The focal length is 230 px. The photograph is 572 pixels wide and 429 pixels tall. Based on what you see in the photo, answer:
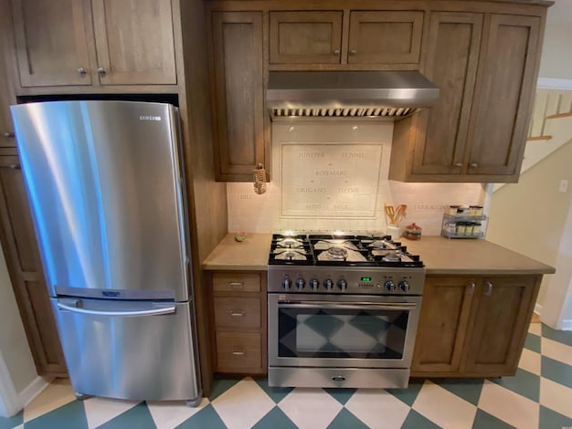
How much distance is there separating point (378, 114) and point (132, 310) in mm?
1929

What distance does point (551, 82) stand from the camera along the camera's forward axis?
1780mm

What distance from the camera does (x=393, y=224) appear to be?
1916 mm

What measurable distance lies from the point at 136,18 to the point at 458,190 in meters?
2.37

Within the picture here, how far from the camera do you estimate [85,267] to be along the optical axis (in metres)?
1.24

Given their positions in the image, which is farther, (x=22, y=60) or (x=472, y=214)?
(x=472, y=214)

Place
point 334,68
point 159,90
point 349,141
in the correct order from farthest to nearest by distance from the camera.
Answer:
1. point 349,141
2. point 334,68
3. point 159,90

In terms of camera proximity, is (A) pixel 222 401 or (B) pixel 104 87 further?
(A) pixel 222 401

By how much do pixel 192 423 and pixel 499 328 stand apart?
2007 millimetres

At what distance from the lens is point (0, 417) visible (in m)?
1.42

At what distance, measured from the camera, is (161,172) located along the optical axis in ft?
3.78

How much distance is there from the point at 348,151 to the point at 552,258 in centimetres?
221

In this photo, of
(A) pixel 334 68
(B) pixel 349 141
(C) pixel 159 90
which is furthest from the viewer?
(B) pixel 349 141

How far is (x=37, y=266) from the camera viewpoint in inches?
56.1

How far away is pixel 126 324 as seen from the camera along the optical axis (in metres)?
1.31

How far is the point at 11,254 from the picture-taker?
1.41 metres

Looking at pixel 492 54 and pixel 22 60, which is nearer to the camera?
pixel 22 60

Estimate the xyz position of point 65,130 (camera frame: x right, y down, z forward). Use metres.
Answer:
(-1.04, -0.39, 1.10)

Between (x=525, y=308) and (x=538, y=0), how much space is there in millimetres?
1870

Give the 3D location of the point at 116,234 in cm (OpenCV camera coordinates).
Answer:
(-86, 10, 119)

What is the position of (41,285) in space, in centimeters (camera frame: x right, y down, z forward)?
(-153, 44, 146)

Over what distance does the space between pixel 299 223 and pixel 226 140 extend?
88cm

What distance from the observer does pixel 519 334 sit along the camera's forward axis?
60.1 inches
